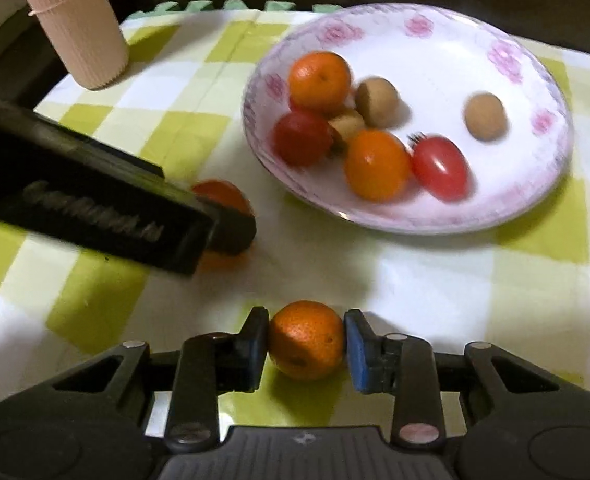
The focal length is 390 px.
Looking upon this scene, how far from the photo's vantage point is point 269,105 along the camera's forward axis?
213 millimetres

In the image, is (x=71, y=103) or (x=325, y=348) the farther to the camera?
(x=71, y=103)

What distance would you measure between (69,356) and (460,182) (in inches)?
8.64

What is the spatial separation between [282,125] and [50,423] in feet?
0.537

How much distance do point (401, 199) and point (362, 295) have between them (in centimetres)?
5.1

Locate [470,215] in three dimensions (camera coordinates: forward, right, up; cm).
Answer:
(15.4, 7.5, 1.0)

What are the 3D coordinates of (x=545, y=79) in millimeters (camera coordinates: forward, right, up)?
(179, 147, 93)

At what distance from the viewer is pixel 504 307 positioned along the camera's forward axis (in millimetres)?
160

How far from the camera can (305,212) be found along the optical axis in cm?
20.2

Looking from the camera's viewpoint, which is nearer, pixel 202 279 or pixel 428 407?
pixel 428 407

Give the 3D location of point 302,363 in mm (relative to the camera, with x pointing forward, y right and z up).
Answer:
(128, 3, -42)

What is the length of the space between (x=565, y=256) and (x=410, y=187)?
91mm

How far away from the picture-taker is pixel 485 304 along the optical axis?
0.162m

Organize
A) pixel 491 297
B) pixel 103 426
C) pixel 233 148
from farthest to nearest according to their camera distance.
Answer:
pixel 233 148 > pixel 491 297 > pixel 103 426

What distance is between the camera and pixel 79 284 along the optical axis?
201 millimetres

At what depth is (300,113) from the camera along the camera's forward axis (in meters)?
0.183

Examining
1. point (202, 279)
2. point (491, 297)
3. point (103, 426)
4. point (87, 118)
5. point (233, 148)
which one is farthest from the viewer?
point (87, 118)

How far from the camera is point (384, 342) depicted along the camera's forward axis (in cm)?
10.2

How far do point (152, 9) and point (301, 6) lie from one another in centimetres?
18.9

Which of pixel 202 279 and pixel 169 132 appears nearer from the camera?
pixel 202 279

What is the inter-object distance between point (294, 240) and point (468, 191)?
0.299 ft

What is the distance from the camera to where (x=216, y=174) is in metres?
0.224

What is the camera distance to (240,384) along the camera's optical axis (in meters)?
0.097
